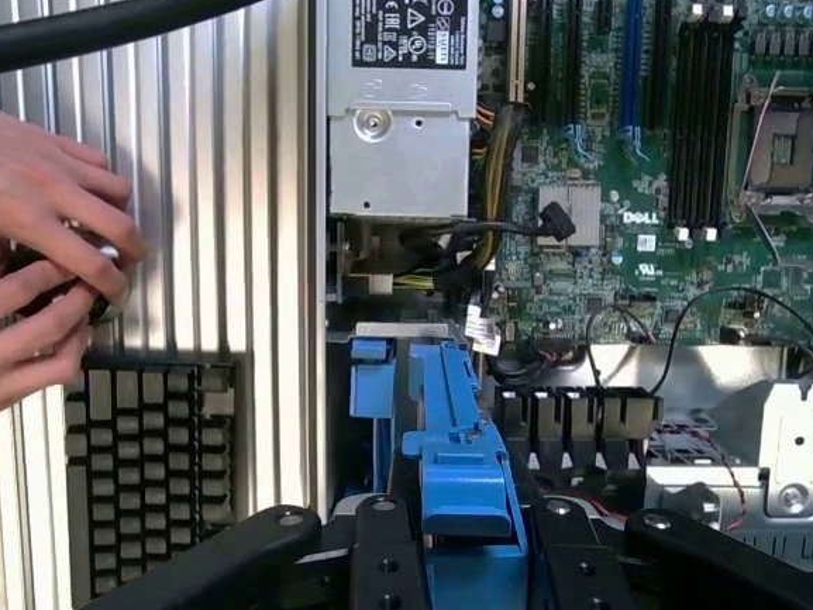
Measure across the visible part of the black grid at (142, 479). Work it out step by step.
True size ≈ 10.8 cm
Endpoints: (86, 479), (230, 479)
Apparent size = 230 - 86 = 144 px
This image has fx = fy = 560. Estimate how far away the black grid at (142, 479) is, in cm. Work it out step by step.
Distance from the camera = focal length × true size / apparent size = 560 × 10.8 / 144 = 42.0 cm
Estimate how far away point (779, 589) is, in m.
0.083
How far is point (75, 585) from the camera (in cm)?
41.6
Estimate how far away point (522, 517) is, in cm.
11.2
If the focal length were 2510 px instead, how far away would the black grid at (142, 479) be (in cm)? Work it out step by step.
Distance from the camera = focal length × true size / apparent size = 2510 × 10.8 / 144 = 188.2 cm
